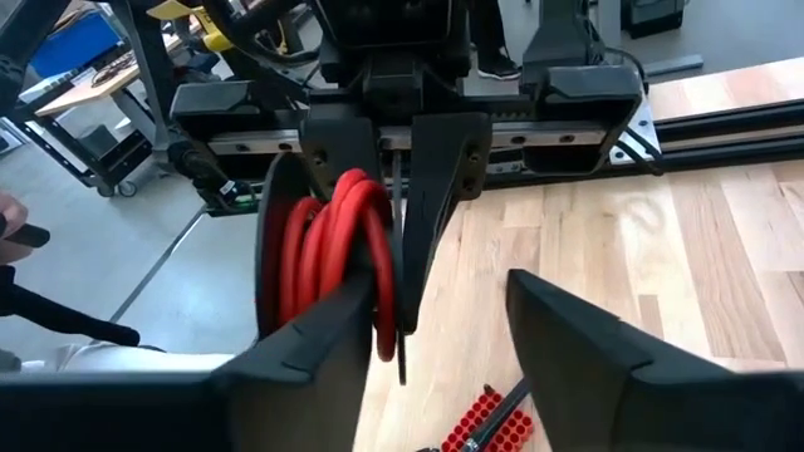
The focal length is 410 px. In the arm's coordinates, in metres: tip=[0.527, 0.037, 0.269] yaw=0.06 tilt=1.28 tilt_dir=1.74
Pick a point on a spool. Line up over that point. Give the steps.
Spool: pixel (339, 256)
Spot straight below the gripper: below the picture
Error right in the picture ~ -0.019 m
Error up in the picture ~ -0.001 m
Picture right, in the arm's axes = (cos(yaw), sin(yaw)) = (cos(0.06), sin(0.06)) = (0.998, 0.060)
Picture up, in the arm's axes = (-sin(yaw), cos(yaw)) = (-0.060, 0.998)
Move = error right * picture right + error up * picture up = -0.019 * (0.998, 0.060) + (-0.001) * (-0.060, 0.998) = (-0.019, -0.002) m
New position = tip + move = (0.527, 0.037) + (-0.019, -0.002) = (0.508, 0.035) m
Length of the move = sqrt((-0.019)**2 + (-0.002)**2) = 0.019 m
Lined up already (within 0.02 m)? 0.019 < 0.02, so yes
